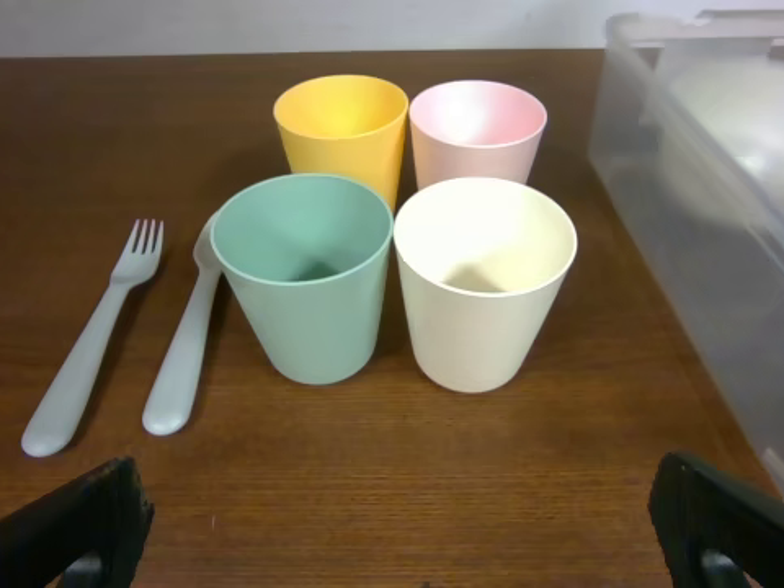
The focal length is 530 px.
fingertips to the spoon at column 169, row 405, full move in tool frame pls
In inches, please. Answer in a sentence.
Move the gripper 4.5 inches to the left, 3.4 inches down and 5.3 inches forward.
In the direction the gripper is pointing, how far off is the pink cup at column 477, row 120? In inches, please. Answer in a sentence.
The remaining forward travel before the fingers are even with the pink cup at column 477, row 120 is 10.8 inches.
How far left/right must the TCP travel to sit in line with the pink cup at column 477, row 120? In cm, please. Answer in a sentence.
Lining my fingers up with the pink cup at column 477, row 120 takes a sideways move of 4.5 centimeters to the right.
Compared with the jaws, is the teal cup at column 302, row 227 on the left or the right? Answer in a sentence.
Measured against the claw, the teal cup at column 302, row 227 lies left.
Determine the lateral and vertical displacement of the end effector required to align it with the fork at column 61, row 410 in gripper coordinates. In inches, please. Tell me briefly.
You'd move 6.5 inches to the left and 3.5 inches down.
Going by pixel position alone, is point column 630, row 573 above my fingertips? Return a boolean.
False.
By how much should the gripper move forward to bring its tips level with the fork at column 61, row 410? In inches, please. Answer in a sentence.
Measured along the approach axis, the fingertips are short of the fork at column 61, row 410 by 5.2 inches.
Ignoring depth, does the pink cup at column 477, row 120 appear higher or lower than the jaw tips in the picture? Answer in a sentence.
In the picture, the pink cup at column 477, row 120 appears higher than the jaw tips.
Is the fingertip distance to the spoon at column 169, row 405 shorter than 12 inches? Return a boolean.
true
